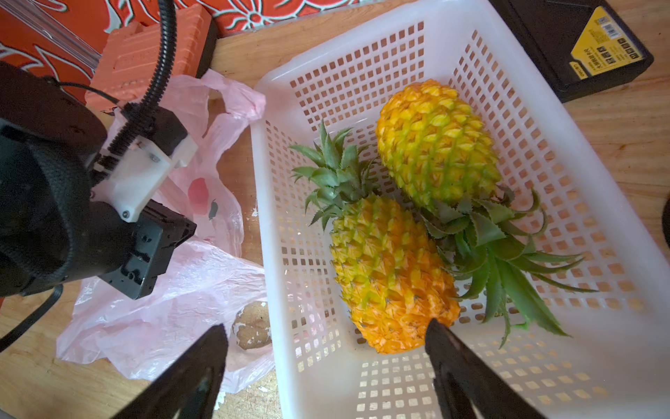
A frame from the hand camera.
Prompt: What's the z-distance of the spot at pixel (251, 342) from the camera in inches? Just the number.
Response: 12

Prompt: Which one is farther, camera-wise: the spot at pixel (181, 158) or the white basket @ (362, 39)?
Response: white basket @ (362, 39)

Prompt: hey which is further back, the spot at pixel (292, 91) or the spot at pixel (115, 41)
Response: spot at pixel (115, 41)

